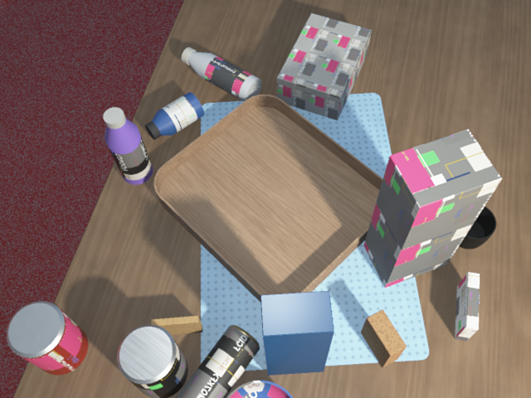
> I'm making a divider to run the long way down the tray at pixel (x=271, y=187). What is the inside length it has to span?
approximately 12.1 inches
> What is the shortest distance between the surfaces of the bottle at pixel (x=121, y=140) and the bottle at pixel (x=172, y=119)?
approximately 1.2 inches
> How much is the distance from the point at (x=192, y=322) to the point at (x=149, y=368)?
approximately 4.1 inches
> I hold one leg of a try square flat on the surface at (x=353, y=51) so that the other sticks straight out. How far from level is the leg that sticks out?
approximately 90 deg
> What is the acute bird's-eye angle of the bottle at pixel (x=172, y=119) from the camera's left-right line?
approximately 38 deg
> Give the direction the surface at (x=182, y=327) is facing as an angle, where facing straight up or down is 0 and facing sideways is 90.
approximately 89 deg
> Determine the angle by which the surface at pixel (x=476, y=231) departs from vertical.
approximately 90 deg
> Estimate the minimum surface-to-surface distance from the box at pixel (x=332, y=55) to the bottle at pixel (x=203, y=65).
approximately 1.4 inches
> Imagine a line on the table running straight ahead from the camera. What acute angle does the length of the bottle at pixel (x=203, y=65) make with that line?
approximately 51 deg
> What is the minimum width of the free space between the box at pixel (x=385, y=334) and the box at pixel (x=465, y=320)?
approximately 3.5 inches
